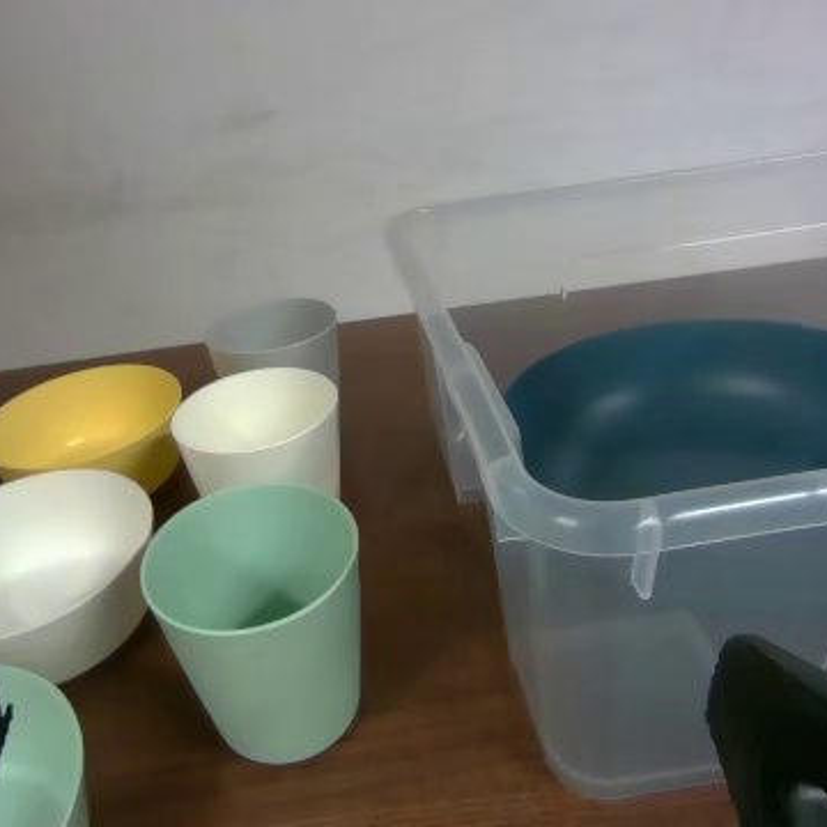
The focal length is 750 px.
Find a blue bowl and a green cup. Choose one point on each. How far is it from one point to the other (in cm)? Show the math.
Blue bowl: at (678, 405), depth: about 40.8 cm
Green cup: at (251, 577), depth: about 29.7 cm
Offset across the image: about 22.8 cm
Depth offset = 40.8 - 29.7 = 11.1 cm
Total distance = sqrt(offset across the image^2 + depth offset^2) = sqrt(22.8^2 + 11.1^2) = 25.4 cm
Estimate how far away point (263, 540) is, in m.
0.291
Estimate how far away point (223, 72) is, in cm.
52.0
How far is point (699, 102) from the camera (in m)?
0.549
